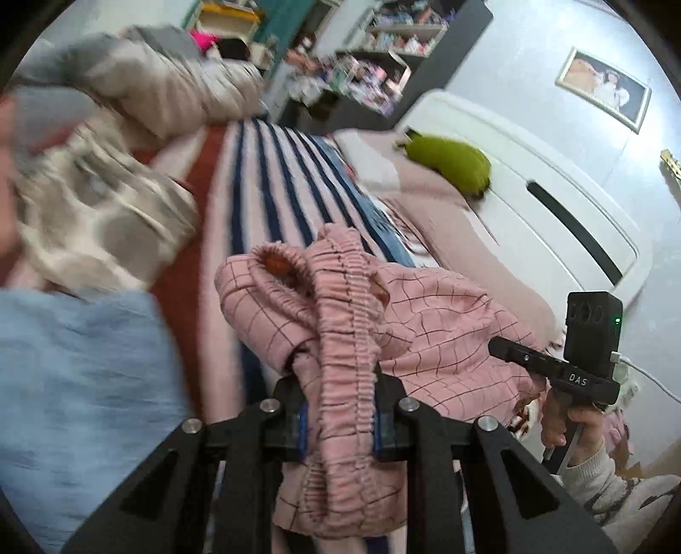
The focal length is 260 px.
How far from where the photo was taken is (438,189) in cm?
86.3

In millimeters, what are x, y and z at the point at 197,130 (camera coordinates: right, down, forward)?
(-445, -493, 629)

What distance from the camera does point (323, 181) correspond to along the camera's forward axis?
743 millimetres

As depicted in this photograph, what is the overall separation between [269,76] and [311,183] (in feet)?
7.491

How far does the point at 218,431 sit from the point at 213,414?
16.1 cm

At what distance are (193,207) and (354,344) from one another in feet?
1.113

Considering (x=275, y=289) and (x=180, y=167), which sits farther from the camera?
(x=180, y=167)

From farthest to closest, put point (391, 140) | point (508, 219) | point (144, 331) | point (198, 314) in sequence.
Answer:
point (391, 140)
point (508, 219)
point (198, 314)
point (144, 331)

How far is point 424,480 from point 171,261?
0.341 m

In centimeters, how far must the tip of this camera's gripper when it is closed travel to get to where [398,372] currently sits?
3.6

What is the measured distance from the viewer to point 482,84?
1005 millimetres

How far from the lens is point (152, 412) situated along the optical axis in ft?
0.361

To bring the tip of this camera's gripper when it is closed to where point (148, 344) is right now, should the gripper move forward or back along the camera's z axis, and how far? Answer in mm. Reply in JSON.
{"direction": "forward", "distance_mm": 28}

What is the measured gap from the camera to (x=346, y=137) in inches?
44.39

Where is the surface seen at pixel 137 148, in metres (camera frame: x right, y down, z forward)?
(-0.455, -0.311, 0.395)

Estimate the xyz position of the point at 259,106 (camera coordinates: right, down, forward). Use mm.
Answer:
(-337, -769, 888)

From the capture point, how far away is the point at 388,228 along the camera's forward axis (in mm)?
704

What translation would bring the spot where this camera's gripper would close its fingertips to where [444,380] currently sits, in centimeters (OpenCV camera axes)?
(6.7, 2.5, 1.7)

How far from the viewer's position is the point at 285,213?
0.511 m

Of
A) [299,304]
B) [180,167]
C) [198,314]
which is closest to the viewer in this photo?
[299,304]

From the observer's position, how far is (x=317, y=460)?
7.0 cm

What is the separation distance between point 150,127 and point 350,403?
64.4cm

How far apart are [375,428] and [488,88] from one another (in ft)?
5.610

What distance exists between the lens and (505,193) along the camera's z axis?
2.842 feet

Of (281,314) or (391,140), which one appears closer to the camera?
(281,314)

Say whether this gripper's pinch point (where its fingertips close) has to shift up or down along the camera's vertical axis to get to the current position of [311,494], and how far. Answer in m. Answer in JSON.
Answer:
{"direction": "down", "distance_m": 0.033}
